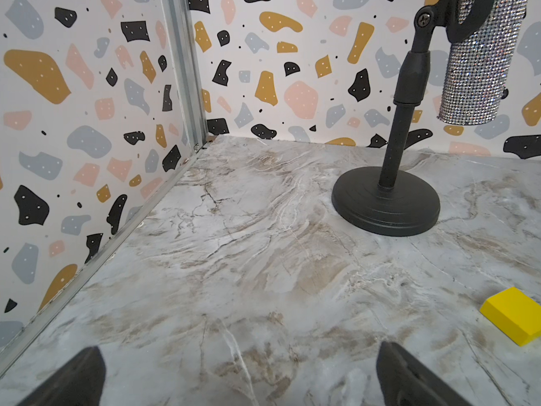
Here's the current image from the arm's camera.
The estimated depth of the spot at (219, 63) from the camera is 479 mm.
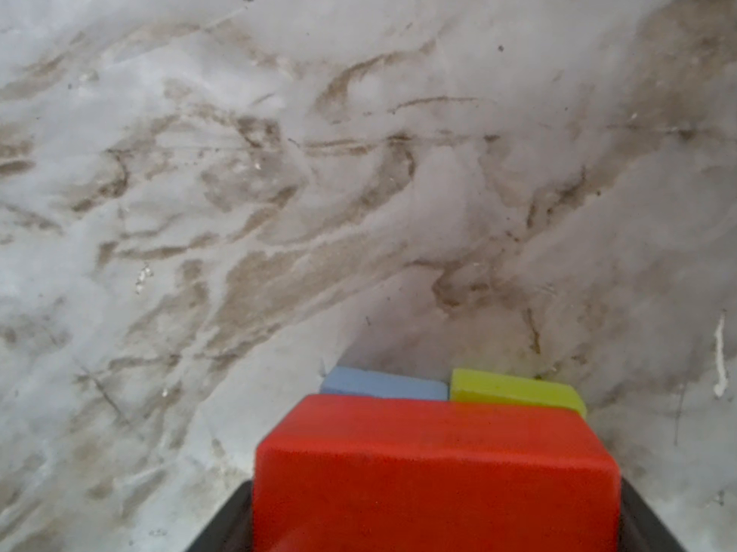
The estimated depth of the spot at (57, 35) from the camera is 137 mm.
